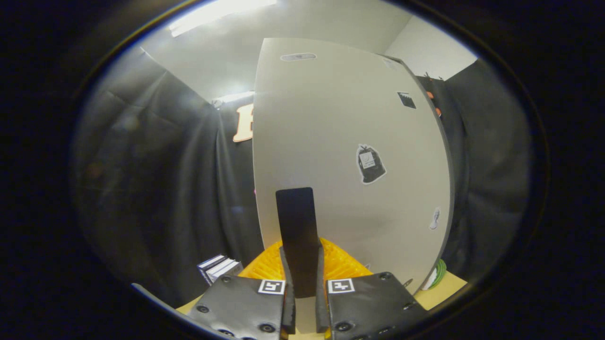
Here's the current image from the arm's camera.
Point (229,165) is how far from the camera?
35.6 inches
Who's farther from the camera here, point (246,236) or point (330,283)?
point (246,236)
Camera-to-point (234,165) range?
35.6 inches
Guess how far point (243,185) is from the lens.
34.3 inches
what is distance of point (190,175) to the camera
27.6 inches
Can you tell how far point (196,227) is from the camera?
25.8 inches
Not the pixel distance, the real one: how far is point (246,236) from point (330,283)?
34.7 inches
